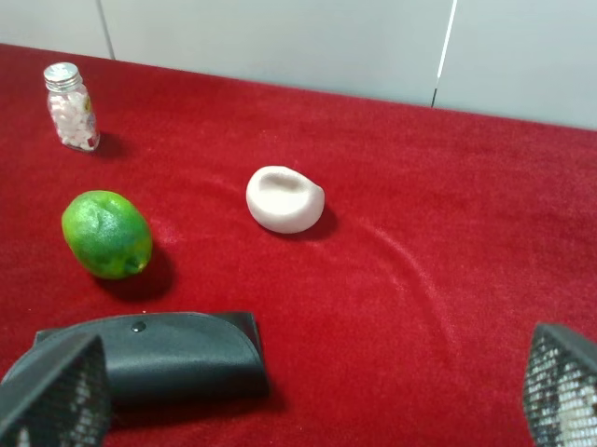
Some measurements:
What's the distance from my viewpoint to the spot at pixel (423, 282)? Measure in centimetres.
Roughly 48.0 cm.
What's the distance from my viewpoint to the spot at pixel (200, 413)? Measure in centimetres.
Roughly 39.7 cm.
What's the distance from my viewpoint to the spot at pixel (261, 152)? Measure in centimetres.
Roughly 59.5 cm.
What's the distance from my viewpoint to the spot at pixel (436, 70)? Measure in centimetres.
Roughly 65.2 cm.
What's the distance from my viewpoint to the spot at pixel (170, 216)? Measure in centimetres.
Roughly 52.8 cm.
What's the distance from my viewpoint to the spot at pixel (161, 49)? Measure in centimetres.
Roughly 70.1 cm.
